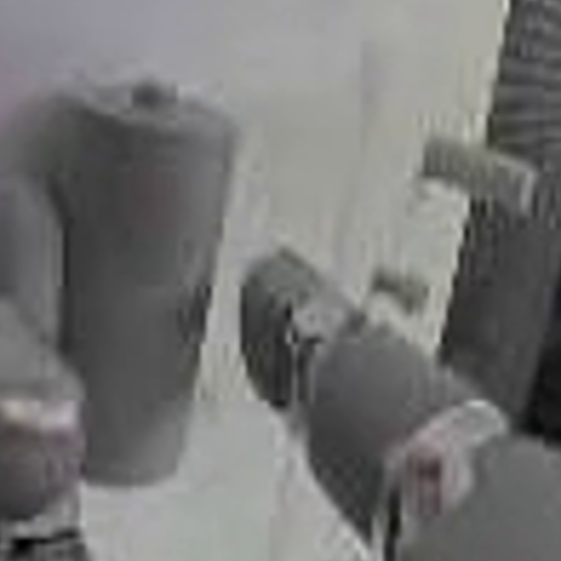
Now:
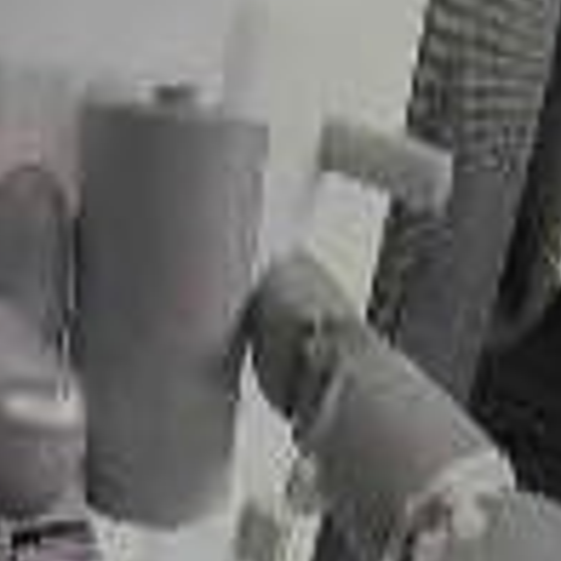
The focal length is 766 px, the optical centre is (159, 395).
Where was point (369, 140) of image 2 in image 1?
[461, 151]
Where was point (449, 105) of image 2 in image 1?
[514, 115]
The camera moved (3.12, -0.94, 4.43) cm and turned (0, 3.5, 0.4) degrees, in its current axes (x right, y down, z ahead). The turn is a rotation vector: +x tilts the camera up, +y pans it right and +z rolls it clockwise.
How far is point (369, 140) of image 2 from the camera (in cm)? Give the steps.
Same point in image 1: (461, 151)
Lens distortion: too large to triangulate
Depth ≈ 23.3 cm
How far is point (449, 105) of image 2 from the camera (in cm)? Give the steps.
Same point in image 1: (514, 115)
Lens distortion: too large to triangulate
Depth ≈ 38.4 cm
